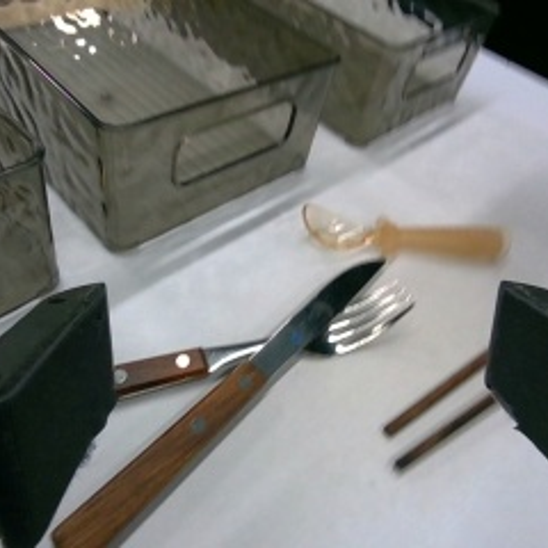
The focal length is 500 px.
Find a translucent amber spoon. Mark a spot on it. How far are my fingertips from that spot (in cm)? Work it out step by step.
Where the fingertips would meet: at (307, 302), depth ≈ 11.2 cm
Translucent amber spoon: at (462, 243), depth ≈ 28.9 cm
Ahead = object depth - fingertip depth = 28.9 - 11.2 = 17.7 cm
Right of the fingertips ≈ 10.8 cm
Down from the fingertips ≈ -2.4 cm
Straight-line distance = √(ahead² + right² + down²) = √(17.7² + 10.8² + (-2.4)²) = 20.9 cm
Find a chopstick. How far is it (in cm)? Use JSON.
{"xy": [441, 387], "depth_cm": 23.4}
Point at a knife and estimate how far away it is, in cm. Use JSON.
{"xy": [106, 519], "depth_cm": 16.6}
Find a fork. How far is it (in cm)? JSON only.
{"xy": [142, 375], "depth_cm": 20.3}
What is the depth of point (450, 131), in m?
0.40
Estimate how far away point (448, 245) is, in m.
0.29
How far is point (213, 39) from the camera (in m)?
0.35
